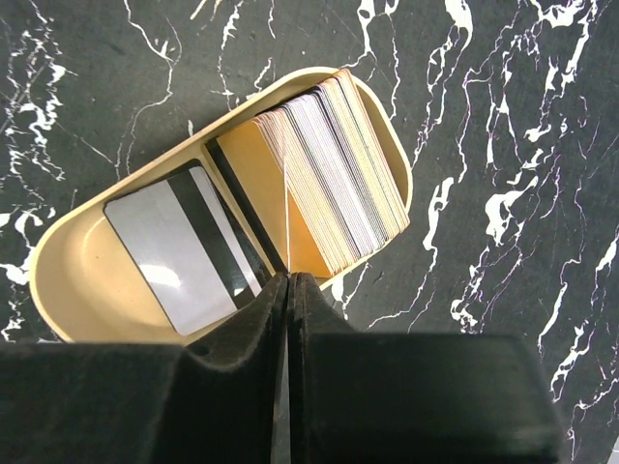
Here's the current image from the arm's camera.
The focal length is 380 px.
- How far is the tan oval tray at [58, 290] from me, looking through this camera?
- 18.1 cm.
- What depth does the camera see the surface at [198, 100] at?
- 20.7 cm.
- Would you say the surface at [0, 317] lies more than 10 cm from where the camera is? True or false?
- True.
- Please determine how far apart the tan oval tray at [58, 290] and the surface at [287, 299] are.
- 12.4 cm.
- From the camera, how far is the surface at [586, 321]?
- 33.1 cm.
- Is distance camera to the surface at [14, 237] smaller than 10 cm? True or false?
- False.
